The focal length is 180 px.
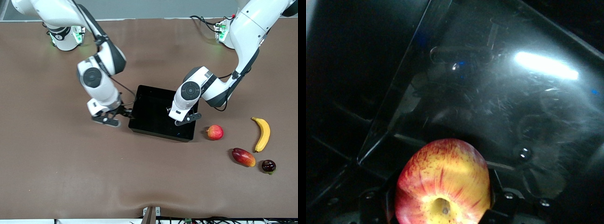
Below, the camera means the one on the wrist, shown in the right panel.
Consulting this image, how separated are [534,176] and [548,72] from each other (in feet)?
0.351

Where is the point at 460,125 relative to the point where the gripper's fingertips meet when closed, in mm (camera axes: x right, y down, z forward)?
(15, -51, 15)

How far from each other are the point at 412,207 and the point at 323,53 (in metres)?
0.102

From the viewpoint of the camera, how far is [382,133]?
18.6 centimetres

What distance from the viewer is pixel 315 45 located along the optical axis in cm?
7.2

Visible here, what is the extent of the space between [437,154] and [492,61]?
0.093 meters

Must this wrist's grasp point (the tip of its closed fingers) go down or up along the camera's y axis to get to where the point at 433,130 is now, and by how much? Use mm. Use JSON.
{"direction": "up", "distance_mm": 45}

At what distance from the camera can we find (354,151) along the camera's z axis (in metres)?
0.179

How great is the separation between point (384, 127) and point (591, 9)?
19.2cm

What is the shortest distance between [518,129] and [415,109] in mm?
103

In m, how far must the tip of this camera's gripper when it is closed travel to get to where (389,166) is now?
0.073

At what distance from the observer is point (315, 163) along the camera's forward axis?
12.3 centimetres

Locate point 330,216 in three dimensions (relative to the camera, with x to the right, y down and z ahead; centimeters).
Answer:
(-6.7, 5.5, 9.6)

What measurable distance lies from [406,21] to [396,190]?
122 millimetres

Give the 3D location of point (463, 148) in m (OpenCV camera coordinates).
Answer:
(0.005, 0.026, 0.139)

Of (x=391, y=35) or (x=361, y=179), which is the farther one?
(x=361, y=179)

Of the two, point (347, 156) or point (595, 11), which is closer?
point (595, 11)

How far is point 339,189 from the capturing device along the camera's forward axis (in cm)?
17.1

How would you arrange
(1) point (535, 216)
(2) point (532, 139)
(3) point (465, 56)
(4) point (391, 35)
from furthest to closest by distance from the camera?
(2) point (532, 139)
(3) point (465, 56)
(4) point (391, 35)
(1) point (535, 216)

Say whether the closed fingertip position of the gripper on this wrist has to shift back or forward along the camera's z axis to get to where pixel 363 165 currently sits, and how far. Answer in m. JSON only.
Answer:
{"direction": "forward", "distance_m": 0.033}

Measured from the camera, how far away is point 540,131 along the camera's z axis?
0.578ft

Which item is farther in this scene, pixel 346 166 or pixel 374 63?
pixel 346 166

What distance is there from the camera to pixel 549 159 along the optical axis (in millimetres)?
184

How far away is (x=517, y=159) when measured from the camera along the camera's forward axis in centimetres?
18.6

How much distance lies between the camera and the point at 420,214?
12.0 cm

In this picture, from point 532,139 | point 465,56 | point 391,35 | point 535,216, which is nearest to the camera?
point 535,216

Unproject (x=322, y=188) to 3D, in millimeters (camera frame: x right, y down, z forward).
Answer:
(-115, 64, 153)
